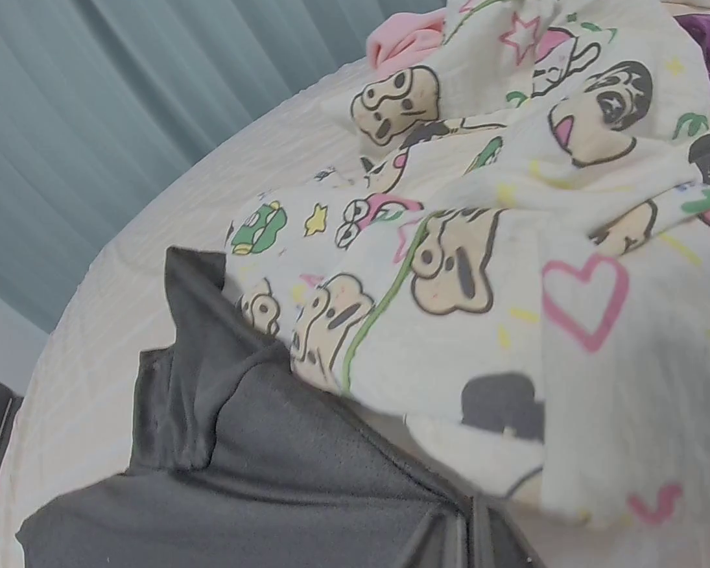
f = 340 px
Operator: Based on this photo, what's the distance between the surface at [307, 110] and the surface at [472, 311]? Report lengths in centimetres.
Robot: 67.7 cm.
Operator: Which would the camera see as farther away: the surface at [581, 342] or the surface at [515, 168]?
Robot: The surface at [515, 168].
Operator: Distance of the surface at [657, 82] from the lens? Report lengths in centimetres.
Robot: 7.3 cm.
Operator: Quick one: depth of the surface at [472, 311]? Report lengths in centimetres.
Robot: 9.0 cm.
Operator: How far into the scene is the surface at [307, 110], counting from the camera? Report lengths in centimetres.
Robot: 65.5 cm.
